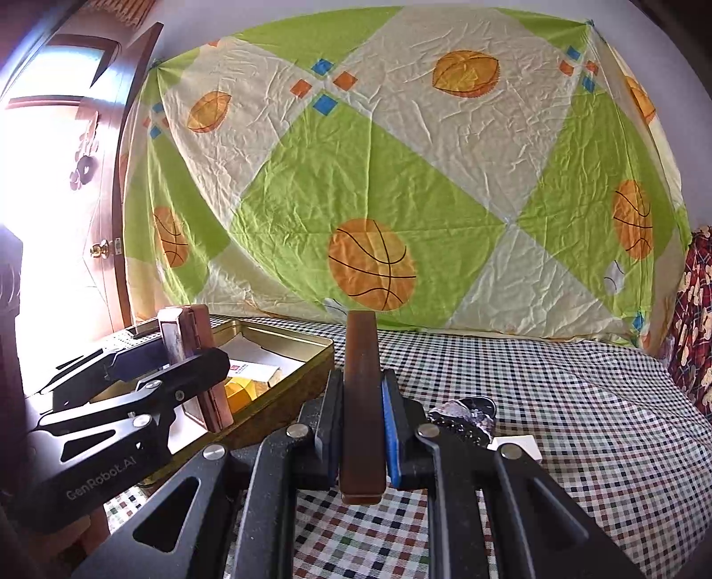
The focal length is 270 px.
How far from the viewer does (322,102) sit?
0.404m

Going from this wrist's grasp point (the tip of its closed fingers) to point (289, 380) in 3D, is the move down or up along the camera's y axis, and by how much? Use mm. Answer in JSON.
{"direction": "down", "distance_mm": 37}

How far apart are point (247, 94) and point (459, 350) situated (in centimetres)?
66.8

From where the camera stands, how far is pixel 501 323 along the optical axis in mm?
442

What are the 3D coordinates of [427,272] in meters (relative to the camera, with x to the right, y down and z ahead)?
(0.114, -0.057, 0.446)

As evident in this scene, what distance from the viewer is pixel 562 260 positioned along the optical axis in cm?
38.0

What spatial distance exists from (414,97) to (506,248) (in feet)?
1.017

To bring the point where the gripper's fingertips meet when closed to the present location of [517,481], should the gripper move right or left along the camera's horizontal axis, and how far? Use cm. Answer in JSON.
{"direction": "right", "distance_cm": 4.0}

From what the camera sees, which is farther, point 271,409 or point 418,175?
point 418,175

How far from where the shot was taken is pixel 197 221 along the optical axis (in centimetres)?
53.7

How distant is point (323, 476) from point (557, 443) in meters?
0.266

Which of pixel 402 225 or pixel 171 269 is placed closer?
pixel 402 225

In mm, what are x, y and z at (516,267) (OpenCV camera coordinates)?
(267, -67, 407)

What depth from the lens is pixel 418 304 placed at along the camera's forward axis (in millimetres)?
465

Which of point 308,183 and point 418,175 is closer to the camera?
point 418,175

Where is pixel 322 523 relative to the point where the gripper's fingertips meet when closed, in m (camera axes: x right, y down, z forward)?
(-0.027, 0.116, 0.018)

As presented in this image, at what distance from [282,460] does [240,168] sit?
0.562m

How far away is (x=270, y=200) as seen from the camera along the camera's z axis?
476 mm

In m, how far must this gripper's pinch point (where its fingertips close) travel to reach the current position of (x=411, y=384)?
0.228

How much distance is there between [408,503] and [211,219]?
63.1cm

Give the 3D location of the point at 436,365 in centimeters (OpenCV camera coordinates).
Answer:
(11.3, 8.6, 38.4)

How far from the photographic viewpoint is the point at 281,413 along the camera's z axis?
24.8 centimetres

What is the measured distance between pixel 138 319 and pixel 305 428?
2.804ft

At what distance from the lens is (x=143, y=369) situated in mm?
127

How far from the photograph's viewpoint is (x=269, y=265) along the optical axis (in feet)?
1.722

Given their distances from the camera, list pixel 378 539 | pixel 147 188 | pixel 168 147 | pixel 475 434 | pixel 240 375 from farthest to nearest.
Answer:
pixel 147 188 > pixel 168 147 > pixel 240 375 > pixel 475 434 > pixel 378 539

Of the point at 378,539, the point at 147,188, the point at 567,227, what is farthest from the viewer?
the point at 147,188
